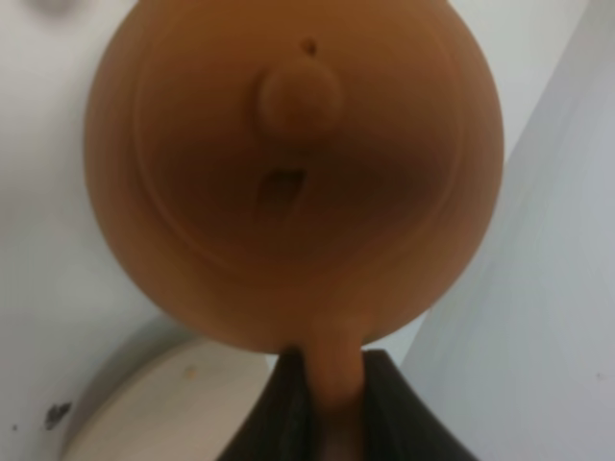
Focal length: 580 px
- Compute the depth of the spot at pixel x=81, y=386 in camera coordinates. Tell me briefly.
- 8.1 in from the camera.
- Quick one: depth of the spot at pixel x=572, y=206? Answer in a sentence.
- It's roughly 16.7 in from the lens.
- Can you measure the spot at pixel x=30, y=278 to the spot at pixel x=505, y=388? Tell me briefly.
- Estimated: 13.7 in.
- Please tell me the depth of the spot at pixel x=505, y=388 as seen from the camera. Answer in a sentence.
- It's 16.5 in away.
